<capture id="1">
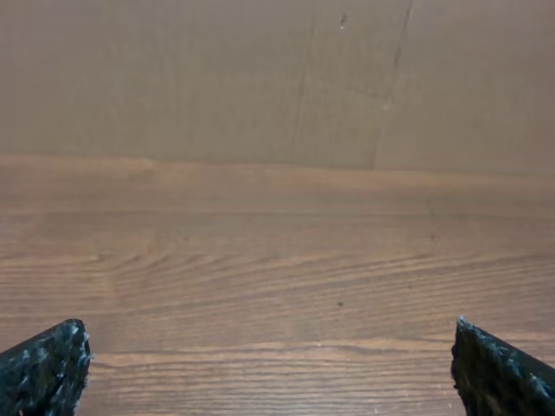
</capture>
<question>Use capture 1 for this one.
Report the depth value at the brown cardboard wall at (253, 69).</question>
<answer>Roughly 56.5 centimeters</answer>
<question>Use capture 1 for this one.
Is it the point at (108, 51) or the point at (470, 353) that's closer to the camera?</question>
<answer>The point at (470, 353)</answer>
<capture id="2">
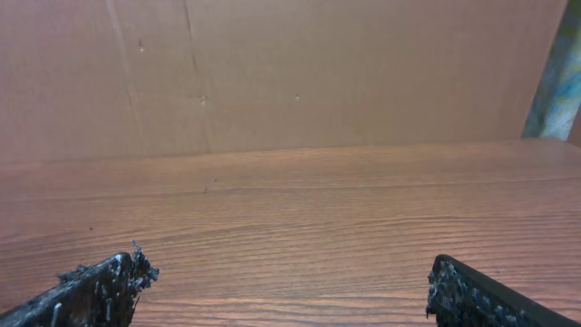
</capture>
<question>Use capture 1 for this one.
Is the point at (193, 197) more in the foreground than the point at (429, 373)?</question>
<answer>No</answer>
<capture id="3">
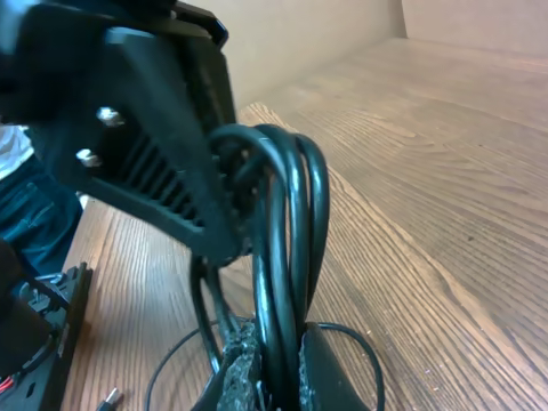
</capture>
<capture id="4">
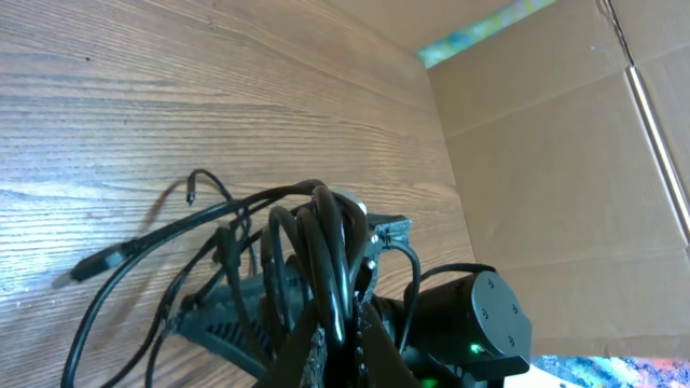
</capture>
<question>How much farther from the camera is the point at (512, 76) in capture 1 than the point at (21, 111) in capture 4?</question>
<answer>35.2 centimeters</answer>
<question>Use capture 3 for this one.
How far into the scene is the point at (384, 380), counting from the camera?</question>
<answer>Roughly 25.8 centimeters</answer>
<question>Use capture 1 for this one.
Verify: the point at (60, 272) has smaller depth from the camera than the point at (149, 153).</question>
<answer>Yes</answer>
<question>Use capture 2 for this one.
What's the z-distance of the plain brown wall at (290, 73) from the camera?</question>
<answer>Roughly 57.3 centimeters</answer>
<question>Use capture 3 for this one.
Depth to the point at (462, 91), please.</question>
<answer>Roughly 55.4 centimeters</answer>
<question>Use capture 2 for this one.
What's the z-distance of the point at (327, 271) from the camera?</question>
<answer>Roughly 32.8 centimeters</answer>
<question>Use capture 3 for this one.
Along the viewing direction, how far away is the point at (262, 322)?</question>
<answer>Roughly 8.5 centimeters</answer>
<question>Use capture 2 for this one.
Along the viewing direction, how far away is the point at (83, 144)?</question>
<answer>Roughly 64.4 centimeters</answer>
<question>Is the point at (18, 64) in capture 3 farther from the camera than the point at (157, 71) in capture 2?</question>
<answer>No</answer>
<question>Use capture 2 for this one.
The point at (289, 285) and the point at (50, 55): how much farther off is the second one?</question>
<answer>Roughly 25.3 centimeters</answer>
